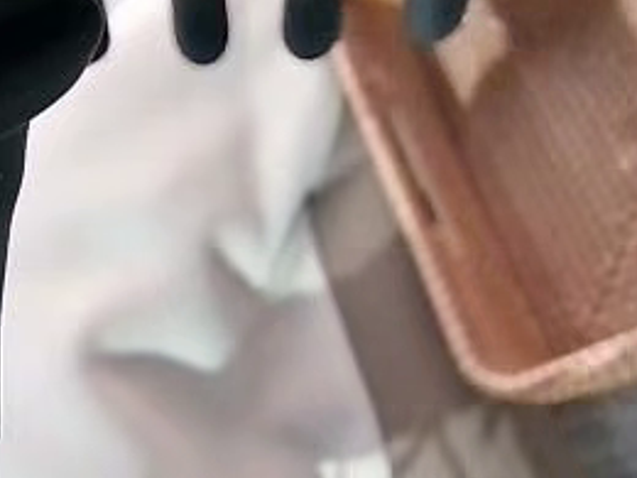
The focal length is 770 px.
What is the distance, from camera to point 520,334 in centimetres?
45.2

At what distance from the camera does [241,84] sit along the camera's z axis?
0.448 meters

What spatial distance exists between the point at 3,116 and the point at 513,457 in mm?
386

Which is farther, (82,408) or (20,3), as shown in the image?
(82,408)

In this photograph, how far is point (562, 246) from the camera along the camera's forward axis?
0.471 metres

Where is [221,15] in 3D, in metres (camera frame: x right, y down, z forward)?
(-0.021, -0.048, 0.166)

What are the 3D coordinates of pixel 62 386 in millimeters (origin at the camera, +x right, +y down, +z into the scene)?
(-118, 68, 345)

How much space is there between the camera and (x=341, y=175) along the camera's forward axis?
46.4 cm

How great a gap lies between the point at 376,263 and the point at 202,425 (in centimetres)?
13.5

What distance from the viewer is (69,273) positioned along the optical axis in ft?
1.206

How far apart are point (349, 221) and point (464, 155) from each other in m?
0.105

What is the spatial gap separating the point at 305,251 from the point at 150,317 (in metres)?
0.110

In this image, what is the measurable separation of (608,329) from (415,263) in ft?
0.371

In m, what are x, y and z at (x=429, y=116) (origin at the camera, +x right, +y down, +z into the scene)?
(0.071, -0.079, 0.513)

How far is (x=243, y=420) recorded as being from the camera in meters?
0.394

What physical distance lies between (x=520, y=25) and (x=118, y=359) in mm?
327

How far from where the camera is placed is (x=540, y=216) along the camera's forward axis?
0.480 meters

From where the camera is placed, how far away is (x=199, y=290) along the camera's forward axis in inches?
15.60

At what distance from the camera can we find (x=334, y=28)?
176 millimetres
